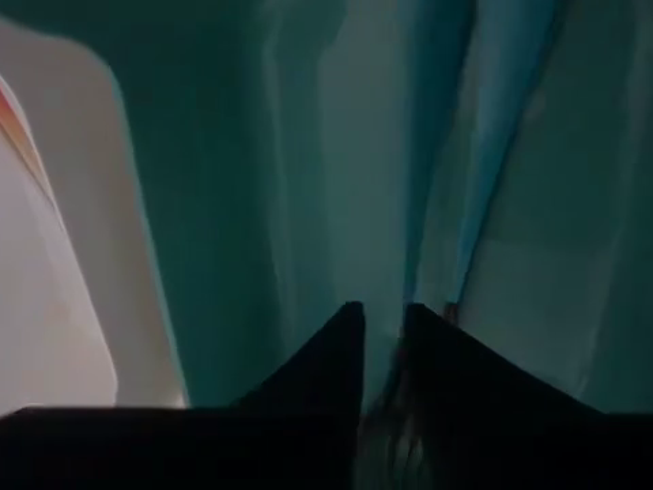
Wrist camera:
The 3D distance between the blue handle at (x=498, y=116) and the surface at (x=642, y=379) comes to 0.081 meters.
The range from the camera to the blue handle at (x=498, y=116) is 0.113 meters.
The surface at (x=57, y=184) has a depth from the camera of 0.140 meters.
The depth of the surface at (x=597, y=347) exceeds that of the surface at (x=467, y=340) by 0.038 meters.
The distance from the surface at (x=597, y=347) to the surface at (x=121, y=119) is 0.147 meters.
